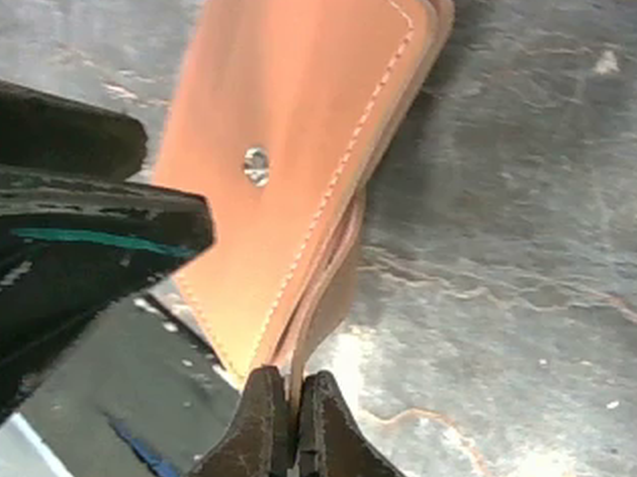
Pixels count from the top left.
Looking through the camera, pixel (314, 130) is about 16.2 cm away.
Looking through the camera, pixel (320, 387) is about 13.2 cm away.
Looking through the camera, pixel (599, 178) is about 15.3 cm away.
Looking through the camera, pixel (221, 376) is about 25.5 cm away.
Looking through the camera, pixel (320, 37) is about 15.6 cm away.
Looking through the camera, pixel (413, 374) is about 19.7 cm away.
